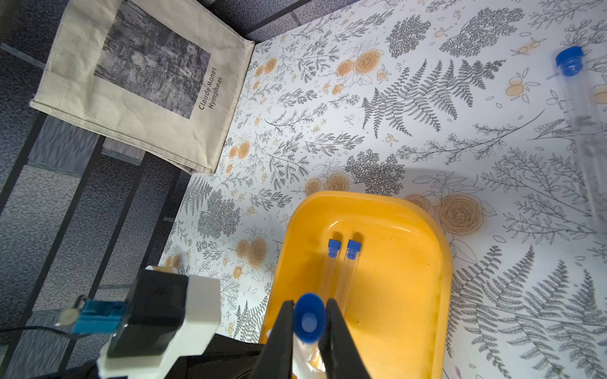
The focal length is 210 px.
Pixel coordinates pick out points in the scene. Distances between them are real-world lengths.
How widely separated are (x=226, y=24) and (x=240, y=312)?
66.5 centimetres

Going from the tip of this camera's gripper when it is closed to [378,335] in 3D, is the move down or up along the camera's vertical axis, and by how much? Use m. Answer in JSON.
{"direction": "down", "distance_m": 0.090}

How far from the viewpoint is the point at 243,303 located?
13.71 inches

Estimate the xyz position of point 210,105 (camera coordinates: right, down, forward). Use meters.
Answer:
(-0.233, -0.194, 0.514)

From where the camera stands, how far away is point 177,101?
47.6 cm

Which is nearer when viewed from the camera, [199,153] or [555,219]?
[555,219]

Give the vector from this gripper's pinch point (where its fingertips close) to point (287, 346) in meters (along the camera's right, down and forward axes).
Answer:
(-0.007, -0.004, -0.027)

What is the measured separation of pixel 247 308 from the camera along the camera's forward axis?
13.42 inches

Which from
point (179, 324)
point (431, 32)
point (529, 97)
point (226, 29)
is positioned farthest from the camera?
point (226, 29)

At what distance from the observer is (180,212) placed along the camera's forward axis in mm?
570

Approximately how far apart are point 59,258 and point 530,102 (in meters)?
0.85

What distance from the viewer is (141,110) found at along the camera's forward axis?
0.45 metres

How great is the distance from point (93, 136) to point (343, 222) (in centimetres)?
60.4

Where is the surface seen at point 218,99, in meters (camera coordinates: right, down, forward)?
(-0.217, -0.210, 0.524)

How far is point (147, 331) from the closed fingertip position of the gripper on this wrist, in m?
0.08

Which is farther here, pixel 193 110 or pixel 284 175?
pixel 193 110

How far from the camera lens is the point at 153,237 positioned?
60.8 cm

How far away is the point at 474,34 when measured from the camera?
25.3cm

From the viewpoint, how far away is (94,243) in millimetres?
516

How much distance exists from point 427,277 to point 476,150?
13.2 cm

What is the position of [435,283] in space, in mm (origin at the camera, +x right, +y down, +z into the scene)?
(124, 83, 204)

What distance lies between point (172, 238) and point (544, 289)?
66.6cm

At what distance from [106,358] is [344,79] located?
0.39m

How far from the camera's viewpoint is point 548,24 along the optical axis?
0.21 m

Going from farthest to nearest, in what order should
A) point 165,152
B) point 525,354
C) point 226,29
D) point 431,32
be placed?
point 226,29, point 165,152, point 431,32, point 525,354

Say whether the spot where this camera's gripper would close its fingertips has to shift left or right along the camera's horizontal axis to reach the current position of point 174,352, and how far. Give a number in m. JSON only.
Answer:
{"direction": "left", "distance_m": 0.072}
